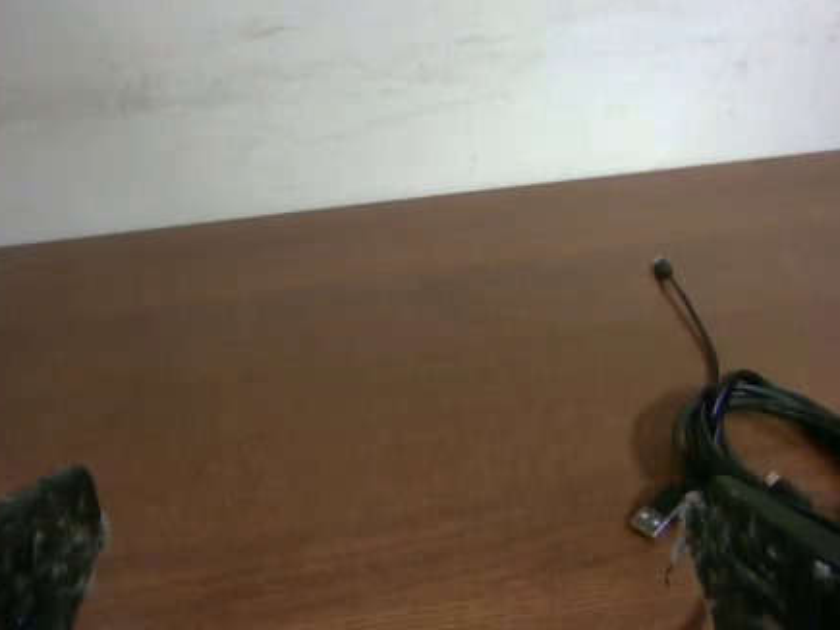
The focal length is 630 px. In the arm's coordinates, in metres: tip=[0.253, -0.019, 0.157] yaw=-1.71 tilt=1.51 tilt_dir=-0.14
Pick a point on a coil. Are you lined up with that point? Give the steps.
Coil: pixel (823, 466)
Spot straight below the gripper: below the picture
Error right in the picture ≈ 0.189 m
Error up in the picture ≈ 0.153 m
Picture right, in the arm's axes = (cos(yaw), sin(yaw)) = (cos(-1.71), sin(-1.71)) = (-0.139, -0.990)
Picture up, in the arm's axes = (-sin(yaw), cos(yaw)) = (0.990, -0.139)
Move = error right × picture right + error up × picture up = 0.189 × (-0.139, -0.990) + 0.153 × (0.990, -0.139) = (0.125, -0.208) m
New position = tip + move = (0.253, -0.019) + (0.125, -0.208) = (0.378, -0.227) m
Length of the move = √(0.125² + (-0.208)²) = 0.243 m
Lined up (within 0.02 m)? 0.243 ≥ 0.02, so no
